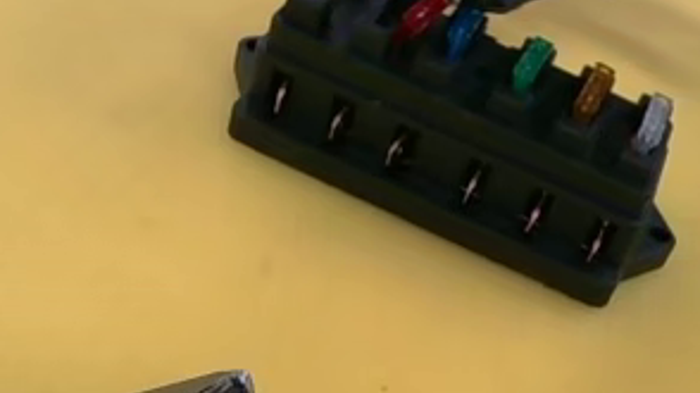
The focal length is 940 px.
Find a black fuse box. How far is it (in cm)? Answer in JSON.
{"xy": [422, 134], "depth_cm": 21.1}
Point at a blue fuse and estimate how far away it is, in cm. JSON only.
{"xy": [470, 22], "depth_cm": 21.0}
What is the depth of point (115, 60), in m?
0.236
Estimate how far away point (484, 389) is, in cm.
19.5
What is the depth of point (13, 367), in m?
0.165
